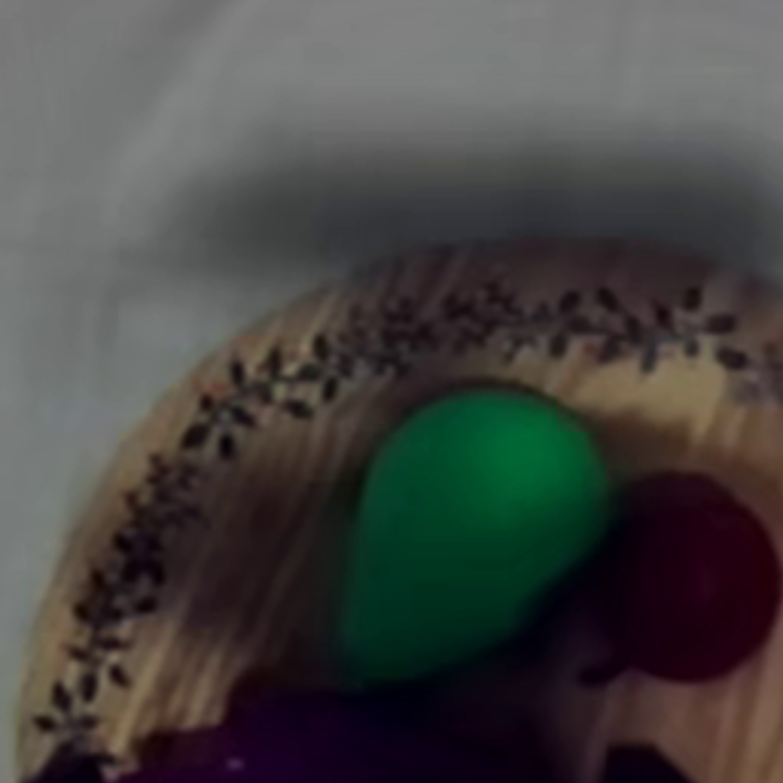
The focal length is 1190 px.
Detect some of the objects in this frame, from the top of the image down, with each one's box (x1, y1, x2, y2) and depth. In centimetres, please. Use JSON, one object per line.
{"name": "green pear", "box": [338, 387, 612, 686], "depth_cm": 27.1}
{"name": "dark red fruit", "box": [597, 472, 783, 682], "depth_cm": 27.4}

